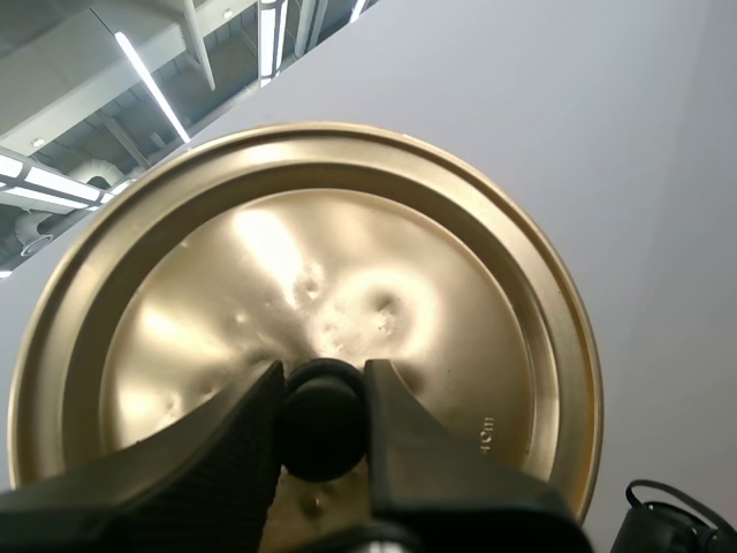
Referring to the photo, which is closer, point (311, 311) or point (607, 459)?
point (311, 311)

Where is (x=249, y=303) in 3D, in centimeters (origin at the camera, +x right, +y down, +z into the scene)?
(-4.3, 0.9, 15.0)

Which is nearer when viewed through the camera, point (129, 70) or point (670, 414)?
point (670, 414)

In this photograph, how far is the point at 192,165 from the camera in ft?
0.485

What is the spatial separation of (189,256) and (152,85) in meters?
3.127

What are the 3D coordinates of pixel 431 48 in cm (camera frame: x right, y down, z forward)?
(5.4, -22.4, 44.0)

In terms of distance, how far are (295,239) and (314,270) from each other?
1.3cm

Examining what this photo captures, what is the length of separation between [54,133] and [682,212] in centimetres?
308.5

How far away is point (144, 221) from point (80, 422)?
2.61 inches

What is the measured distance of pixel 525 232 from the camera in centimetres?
15.1

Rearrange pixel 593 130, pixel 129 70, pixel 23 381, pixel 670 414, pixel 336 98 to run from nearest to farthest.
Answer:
pixel 23 381, pixel 336 98, pixel 593 130, pixel 670 414, pixel 129 70

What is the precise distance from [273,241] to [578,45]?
47.6 centimetres

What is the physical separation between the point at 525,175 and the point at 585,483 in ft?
1.257

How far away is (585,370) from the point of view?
5.76 inches

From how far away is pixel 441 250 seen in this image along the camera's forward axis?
15.9 centimetres

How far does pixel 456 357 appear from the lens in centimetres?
15.4

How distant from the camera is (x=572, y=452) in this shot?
0.474 ft

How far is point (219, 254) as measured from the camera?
0.152 m

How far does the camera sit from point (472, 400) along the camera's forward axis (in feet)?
0.500

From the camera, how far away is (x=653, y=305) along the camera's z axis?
52.2 cm

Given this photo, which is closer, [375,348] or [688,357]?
[375,348]

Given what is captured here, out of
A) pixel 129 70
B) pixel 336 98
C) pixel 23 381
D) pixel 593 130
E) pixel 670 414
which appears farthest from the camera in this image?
pixel 129 70

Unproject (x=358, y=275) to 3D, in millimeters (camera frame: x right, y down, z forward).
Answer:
(-6, 0, 155)
